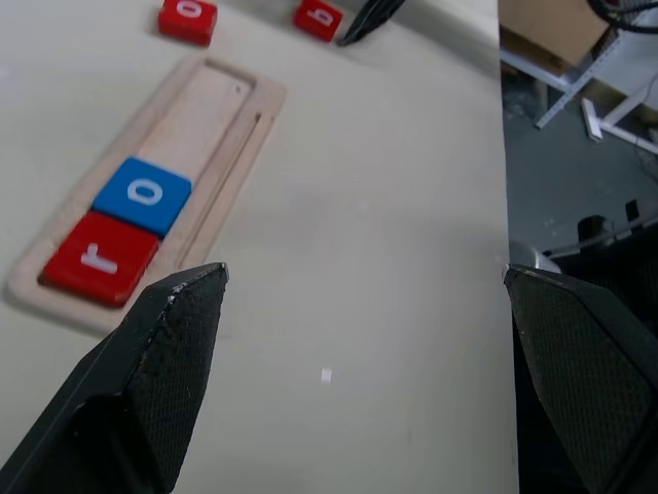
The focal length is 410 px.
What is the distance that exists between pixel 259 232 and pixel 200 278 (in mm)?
108

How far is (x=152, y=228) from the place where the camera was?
0.561 feet

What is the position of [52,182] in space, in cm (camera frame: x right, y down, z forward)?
(-11.5, -2.7, 16.7)

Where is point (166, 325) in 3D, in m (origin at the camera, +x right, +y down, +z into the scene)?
(-0.028, 0.013, 0.069)

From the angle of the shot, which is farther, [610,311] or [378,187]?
[378,187]

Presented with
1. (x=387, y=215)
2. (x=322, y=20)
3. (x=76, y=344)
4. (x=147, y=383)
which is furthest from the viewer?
(x=322, y=20)

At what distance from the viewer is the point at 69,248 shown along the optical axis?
15.4 cm

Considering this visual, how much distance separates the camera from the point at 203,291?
0.087 m

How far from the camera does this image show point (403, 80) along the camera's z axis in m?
0.296

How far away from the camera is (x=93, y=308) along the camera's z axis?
5.98 inches

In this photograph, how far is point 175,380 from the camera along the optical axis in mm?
72

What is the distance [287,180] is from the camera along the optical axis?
21.5 cm

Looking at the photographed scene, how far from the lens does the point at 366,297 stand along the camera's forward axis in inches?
7.71

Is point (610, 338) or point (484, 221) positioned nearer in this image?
point (610, 338)

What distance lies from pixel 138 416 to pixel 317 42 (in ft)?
0.925

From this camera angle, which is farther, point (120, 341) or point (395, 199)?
point (395, 199)

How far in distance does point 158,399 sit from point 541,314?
3.04 inches

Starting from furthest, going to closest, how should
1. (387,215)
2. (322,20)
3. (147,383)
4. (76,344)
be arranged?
(322,20) → (387,215) → (76,344) → (147,383)

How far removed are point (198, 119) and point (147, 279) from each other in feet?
0.306

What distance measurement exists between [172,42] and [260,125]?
0.076 metres

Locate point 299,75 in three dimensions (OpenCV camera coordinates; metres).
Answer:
(-0.019, -0.110, 0.259)

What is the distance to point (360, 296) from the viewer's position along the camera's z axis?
0.195m

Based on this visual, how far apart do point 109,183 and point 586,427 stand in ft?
0.599
